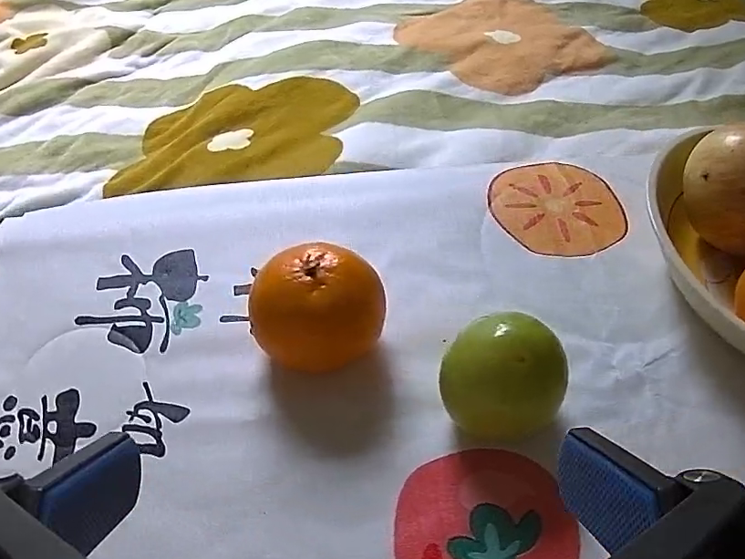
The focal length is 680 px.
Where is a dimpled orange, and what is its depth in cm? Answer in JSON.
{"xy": [315, 305], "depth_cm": 28.5}
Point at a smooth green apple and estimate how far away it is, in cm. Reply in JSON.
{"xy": [501, 374], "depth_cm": 25.9}
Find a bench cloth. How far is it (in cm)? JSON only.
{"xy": [268, 472], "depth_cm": 28.0}
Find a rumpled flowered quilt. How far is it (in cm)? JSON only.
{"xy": [268, 72], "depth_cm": 83.3}
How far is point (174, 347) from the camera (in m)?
0.33
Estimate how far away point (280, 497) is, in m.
0.27
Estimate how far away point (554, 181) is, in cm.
40.0
